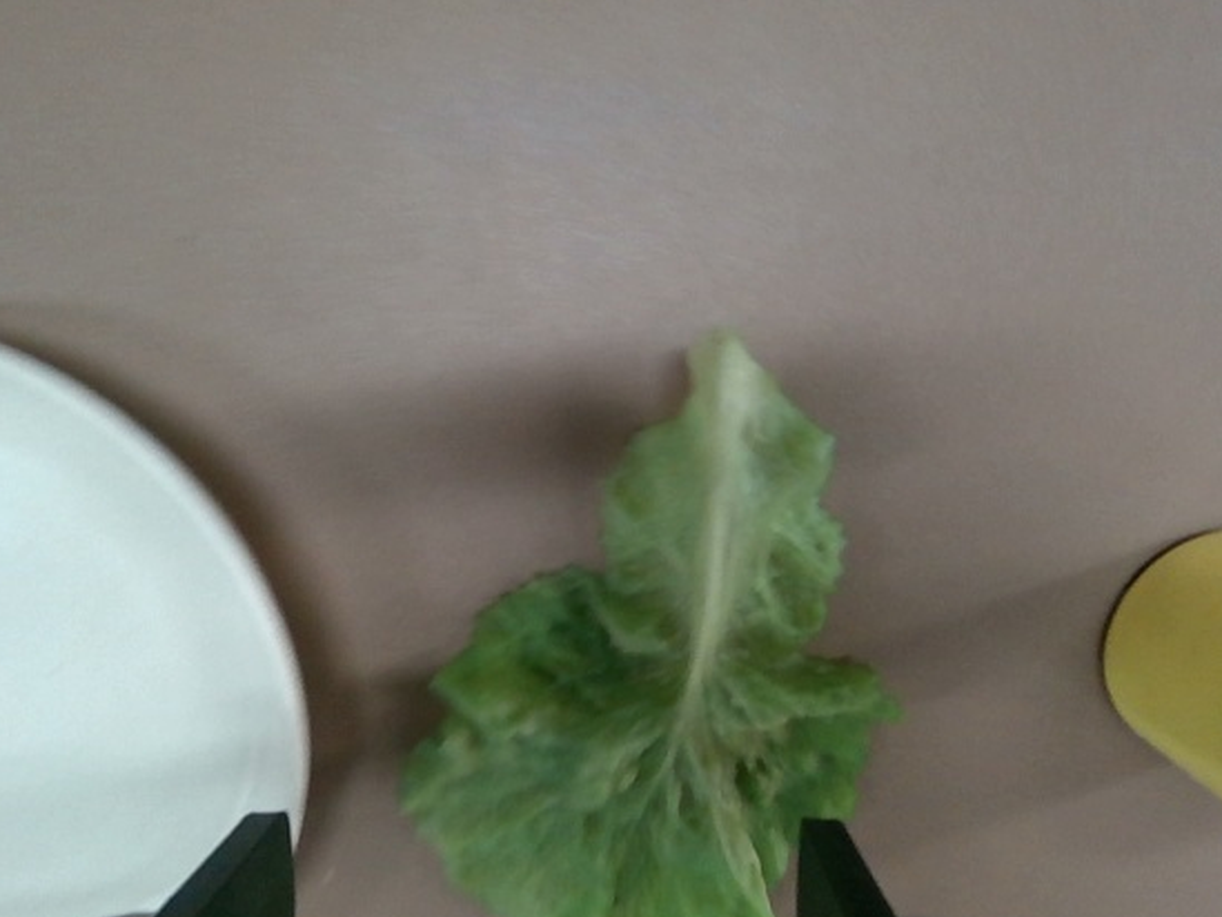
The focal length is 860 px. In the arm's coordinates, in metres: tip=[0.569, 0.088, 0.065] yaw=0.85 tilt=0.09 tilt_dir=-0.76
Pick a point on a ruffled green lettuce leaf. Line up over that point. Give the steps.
Ruffled green lettuce leaf: pixel (662, 748)
Going straight down, the gripper lands at: (565, 726)
Error right in the image ≈ 0.024 m
Error up in the image ≈ -0.008 m
Image right, in the arm's axes = (cos(yaw), sin(yaw)) = (cos(0.85), sin(0.85)) = (0.660, 0.751)
Image up, in the arm's axes = (-sin(yaw), cos(yaw)) = (-0.751, 0.660)
Move = error right × image right + error up × image up = 0.024 × (0.660, 0.751) + (-0.008) × (-0.751, 0.660) = (0.022, 0.013) m
New position = tip + move = (0.569, 0.088) + (0.022, 0.013) = (0.591, 0.101) m
Length of the move = √(0.022² + 0.013²) = 0.026 m
Lined up to begin with (within 0.02 m)? 0.026 ≥ 0.02, so no
